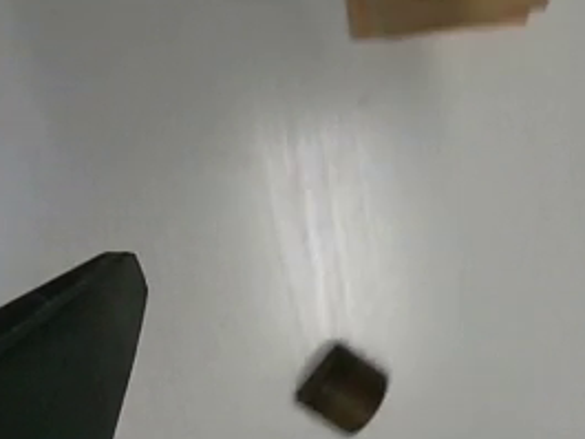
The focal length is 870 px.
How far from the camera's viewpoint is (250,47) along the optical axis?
36.3 centimetres

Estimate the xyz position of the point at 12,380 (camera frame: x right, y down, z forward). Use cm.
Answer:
(-3.2, 1.9, 10.8)

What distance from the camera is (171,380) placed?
1.322 feet

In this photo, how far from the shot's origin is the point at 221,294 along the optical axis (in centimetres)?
39.3

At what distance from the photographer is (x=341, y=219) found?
385mm

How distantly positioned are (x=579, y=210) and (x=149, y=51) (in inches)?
7.97

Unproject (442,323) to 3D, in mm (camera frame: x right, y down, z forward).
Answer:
(70, 48, 400)

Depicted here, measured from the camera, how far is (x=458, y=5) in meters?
0.306

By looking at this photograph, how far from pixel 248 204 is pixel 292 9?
85 millimetres

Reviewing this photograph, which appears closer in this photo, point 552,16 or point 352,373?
point 552,16

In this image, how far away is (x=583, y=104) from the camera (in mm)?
374

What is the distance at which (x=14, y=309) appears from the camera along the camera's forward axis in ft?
0.402

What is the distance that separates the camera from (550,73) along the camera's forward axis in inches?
14.56

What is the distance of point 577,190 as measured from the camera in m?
0.385

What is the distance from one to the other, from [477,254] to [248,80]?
129 millimetres

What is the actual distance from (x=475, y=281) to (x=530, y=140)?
0.229 feet

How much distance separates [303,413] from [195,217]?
0.346 ft

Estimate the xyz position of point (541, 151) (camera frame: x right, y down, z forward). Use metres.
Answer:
(0.112, -0.031, 0.380)

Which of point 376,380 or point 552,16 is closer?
point 552,16

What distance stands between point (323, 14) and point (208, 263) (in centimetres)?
11.9
